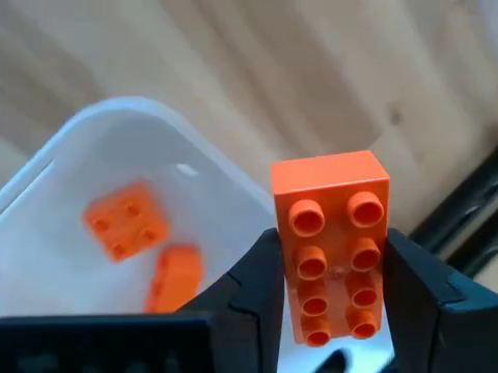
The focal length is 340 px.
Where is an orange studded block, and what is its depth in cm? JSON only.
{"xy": [122, 217], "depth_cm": 18.3}
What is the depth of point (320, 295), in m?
0.099
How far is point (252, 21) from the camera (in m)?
0.189
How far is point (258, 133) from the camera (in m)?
0.209
